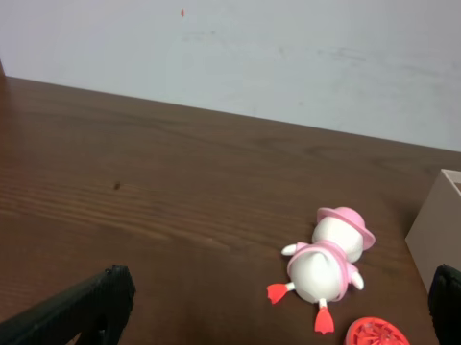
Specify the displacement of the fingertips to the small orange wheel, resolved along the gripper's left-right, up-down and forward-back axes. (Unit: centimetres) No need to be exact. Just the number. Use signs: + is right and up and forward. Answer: [8, -15, 9]
